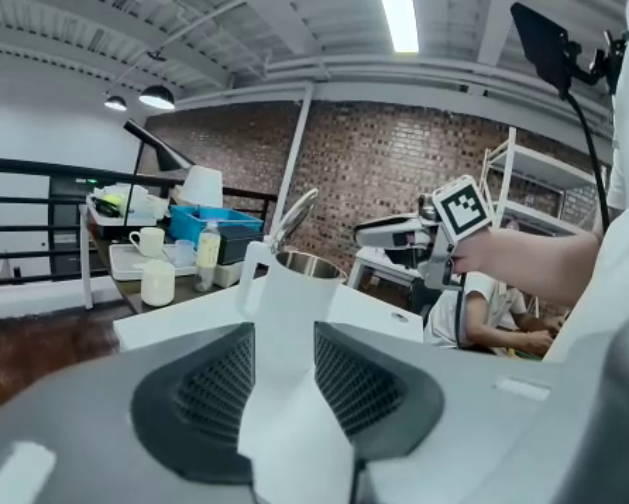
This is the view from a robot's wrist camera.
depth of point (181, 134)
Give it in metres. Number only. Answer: 3.66
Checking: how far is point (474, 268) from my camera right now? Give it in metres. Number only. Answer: 0.29
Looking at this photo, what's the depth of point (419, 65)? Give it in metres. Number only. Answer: 1.62
